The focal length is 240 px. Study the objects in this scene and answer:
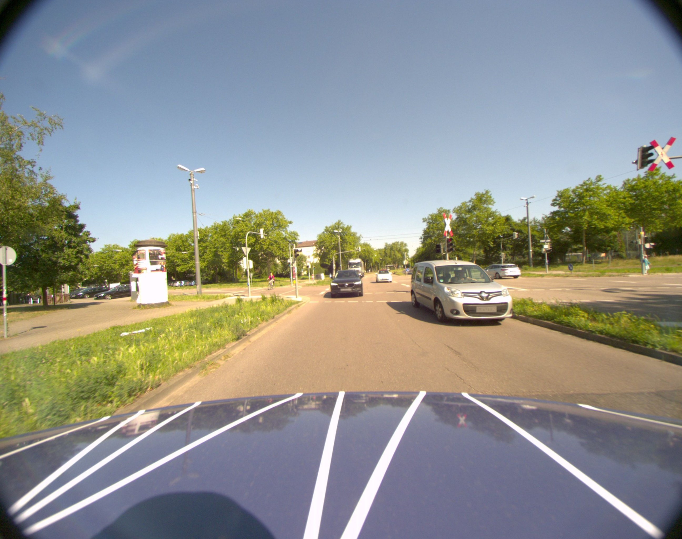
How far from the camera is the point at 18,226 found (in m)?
14.2

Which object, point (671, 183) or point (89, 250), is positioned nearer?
point (89, 250)

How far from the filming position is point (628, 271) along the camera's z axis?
2196 cm

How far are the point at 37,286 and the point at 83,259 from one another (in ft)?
11.2

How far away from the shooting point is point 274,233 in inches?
2009

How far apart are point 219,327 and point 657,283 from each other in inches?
830

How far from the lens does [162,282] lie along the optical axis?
49.7 feet

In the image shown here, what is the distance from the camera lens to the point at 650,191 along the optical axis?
33521mm

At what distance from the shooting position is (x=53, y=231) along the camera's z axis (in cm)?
1567

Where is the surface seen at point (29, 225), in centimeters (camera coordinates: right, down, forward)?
(-1821, -272, 1395)

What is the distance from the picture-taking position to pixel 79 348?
596 cm

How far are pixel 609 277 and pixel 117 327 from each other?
29030 mm

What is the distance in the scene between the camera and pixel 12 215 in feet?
44.0

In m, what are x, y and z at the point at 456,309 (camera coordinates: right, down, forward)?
(3.39, 1.10, 7.14)

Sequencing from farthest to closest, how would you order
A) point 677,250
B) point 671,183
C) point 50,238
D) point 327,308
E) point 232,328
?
point 677,250 → point 671,183 → point 50,238 → point 327,308 → point 232,328

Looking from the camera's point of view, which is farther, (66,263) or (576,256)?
(576,256)

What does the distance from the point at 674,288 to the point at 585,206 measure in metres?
34.6

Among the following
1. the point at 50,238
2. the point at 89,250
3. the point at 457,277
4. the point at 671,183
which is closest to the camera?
the point at 457,277

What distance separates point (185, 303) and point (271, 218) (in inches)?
1360

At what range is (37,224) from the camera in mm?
14633

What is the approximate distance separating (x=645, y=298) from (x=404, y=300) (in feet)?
29.8

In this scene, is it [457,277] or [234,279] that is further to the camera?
[234,279]

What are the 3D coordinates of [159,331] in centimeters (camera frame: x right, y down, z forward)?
(-566, 184, 742)
